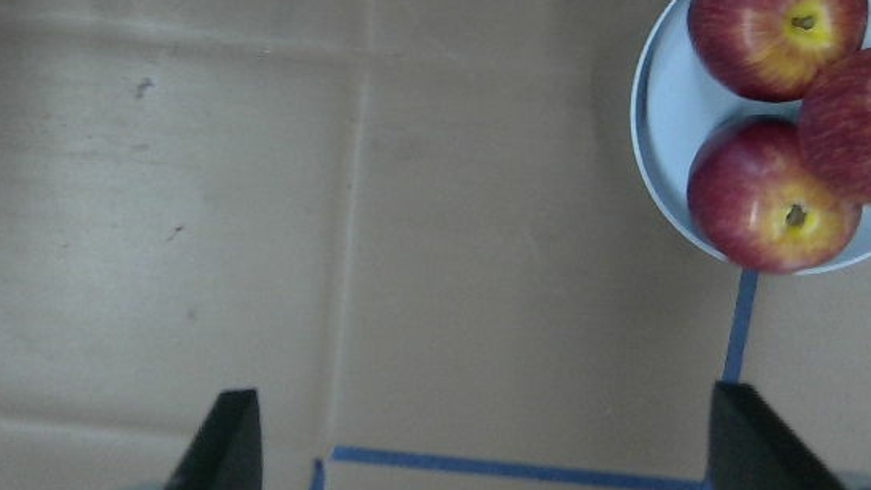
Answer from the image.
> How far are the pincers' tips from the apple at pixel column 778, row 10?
approximately 0.255 metres
